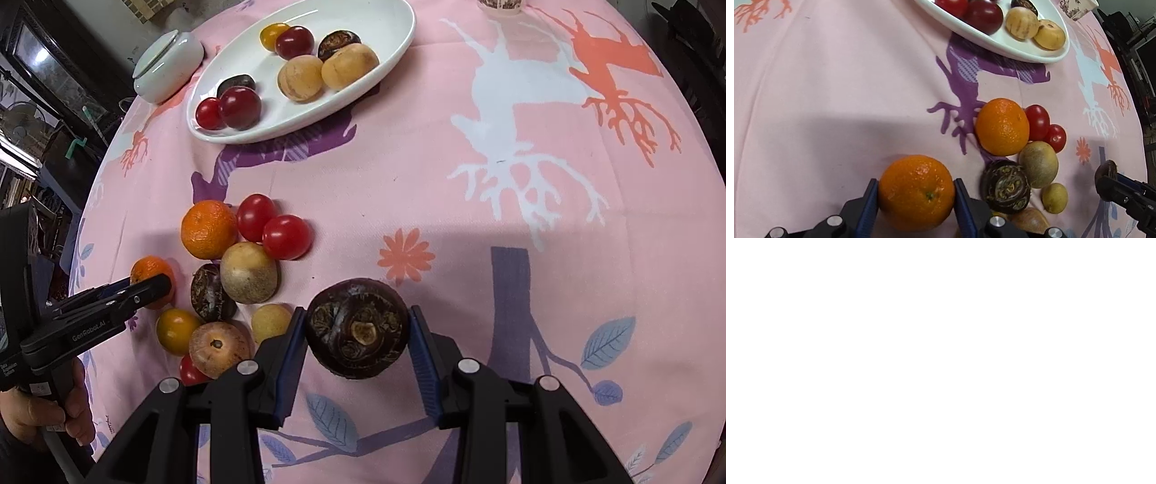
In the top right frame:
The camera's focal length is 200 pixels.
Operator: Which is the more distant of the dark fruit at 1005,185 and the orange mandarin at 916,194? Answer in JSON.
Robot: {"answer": "dark fruit"}
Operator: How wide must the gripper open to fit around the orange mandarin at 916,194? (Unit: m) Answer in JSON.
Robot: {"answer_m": 0.042}
